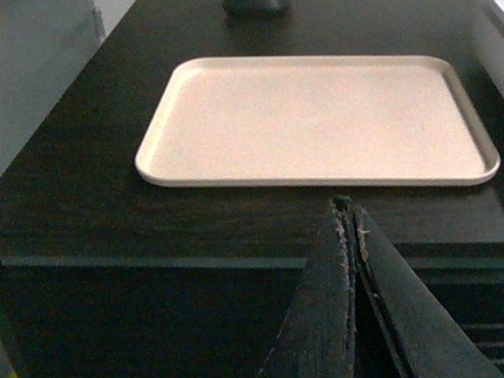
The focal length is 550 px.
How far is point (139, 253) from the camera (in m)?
0.399
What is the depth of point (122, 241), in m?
0.398
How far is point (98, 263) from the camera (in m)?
0.408
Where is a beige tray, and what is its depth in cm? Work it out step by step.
Position in the image: (261, 118)
Opposite edges: (151, 122), (478, 120)
Span in the image = √((478 − 151)² + (122 − 120)²) = 327 px
Actual span ≈ 30.1 cm
Distance = focal length × actual span ÷ span in the image = 550 × 30.1 ÷ 327 = 50.6 cm
